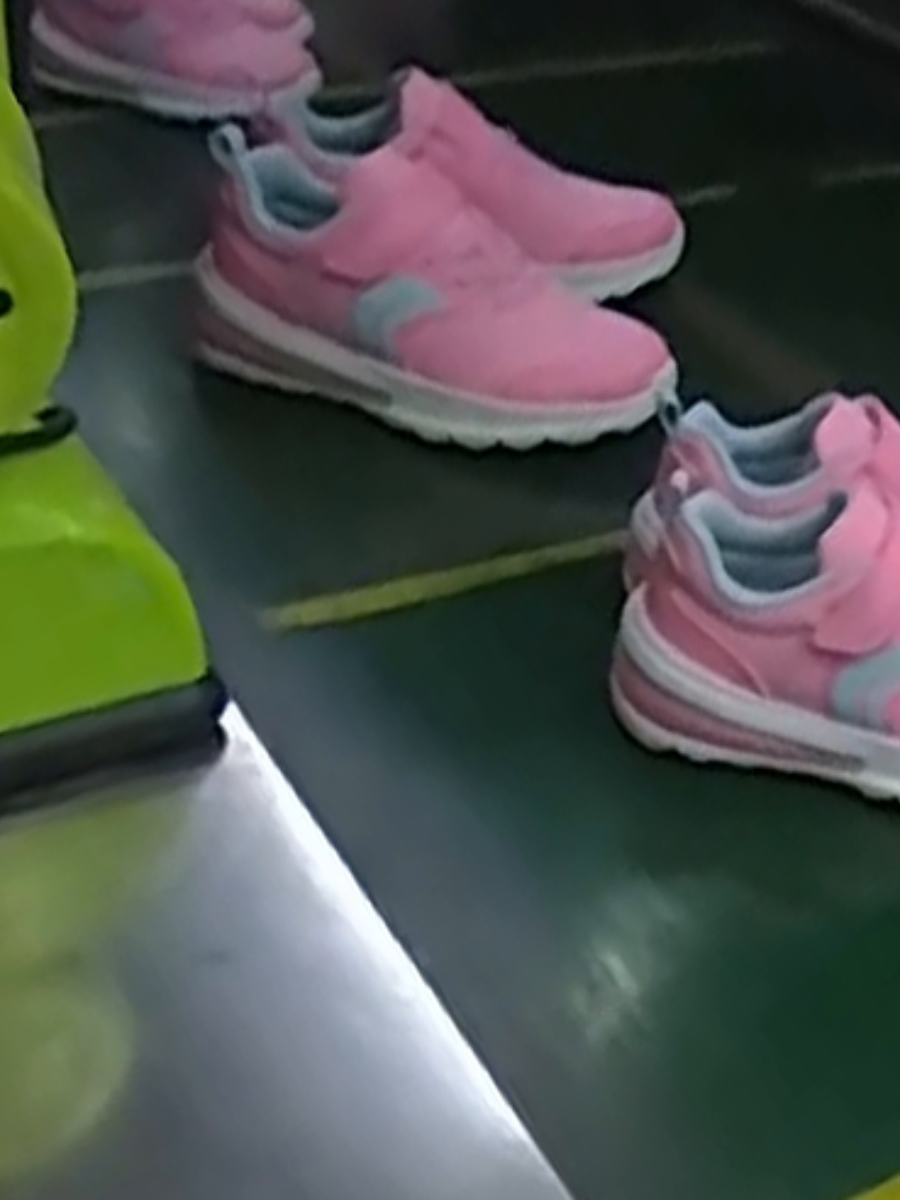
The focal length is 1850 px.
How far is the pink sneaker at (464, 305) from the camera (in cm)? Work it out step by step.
Edges: (211, 229), (675, 384)
Physical size across the view: about 23.4 cm
Apparent size = sqrt((675 - 211)^2 + (384 - 229)^2) = 489 px
Depth = focal length * physical size / apparent size = 1850 * 23.4 / 489 = 88.5 cm
